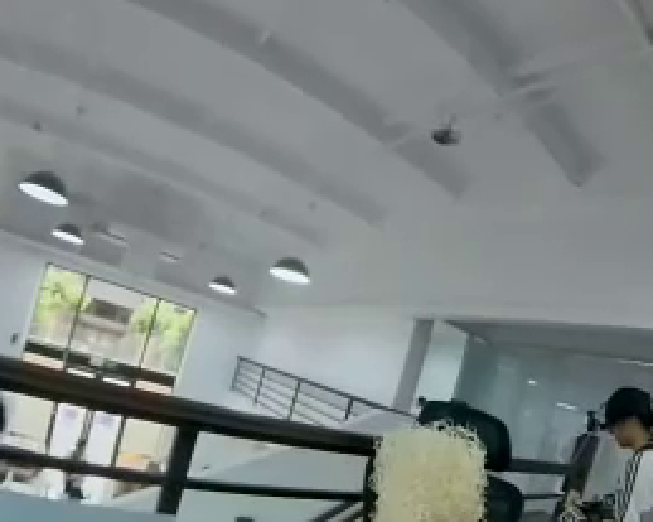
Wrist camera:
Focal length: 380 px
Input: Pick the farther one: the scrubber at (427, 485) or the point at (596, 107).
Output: the point at (596, 107)
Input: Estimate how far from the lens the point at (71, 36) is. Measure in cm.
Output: 336.6 centimetres
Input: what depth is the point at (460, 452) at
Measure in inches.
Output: 4.7 inches
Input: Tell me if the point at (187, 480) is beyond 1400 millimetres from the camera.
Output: no
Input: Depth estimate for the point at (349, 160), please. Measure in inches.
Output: 187.7 inches
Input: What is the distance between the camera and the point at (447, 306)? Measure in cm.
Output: 435.7 centimetres
